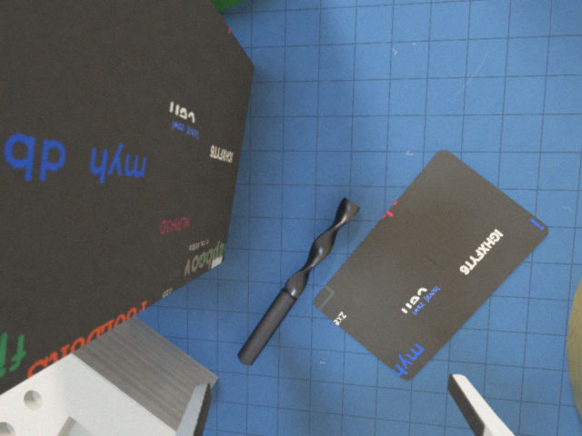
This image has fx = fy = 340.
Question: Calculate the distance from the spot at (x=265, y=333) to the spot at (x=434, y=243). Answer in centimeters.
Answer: About 8.1 cm

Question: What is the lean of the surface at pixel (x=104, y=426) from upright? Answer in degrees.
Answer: About 90 degrees

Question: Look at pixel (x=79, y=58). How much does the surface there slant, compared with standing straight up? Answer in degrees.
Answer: About 0 degrees

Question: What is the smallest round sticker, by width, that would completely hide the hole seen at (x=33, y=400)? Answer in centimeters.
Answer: About 0.8 cm

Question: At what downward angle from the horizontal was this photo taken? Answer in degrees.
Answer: About 81 degrees

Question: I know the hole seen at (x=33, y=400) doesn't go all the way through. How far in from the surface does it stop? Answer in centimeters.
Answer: About 0.4 cm

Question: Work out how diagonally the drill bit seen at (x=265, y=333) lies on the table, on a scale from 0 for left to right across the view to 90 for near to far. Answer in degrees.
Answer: About 57 degrees

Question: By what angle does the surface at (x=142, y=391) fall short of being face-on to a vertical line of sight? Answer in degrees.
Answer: About 90 degrees

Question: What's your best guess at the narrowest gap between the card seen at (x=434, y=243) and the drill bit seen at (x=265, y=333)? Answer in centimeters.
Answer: About 0.7 cm

